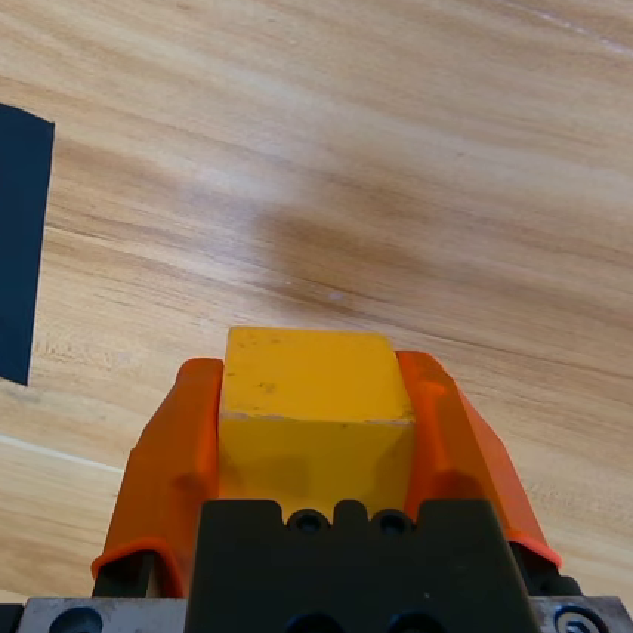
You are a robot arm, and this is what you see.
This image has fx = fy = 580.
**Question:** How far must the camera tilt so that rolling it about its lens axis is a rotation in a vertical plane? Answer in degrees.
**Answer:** 68°

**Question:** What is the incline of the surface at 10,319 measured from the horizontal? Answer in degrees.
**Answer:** 0°

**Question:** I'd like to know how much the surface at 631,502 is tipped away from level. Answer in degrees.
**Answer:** 0°

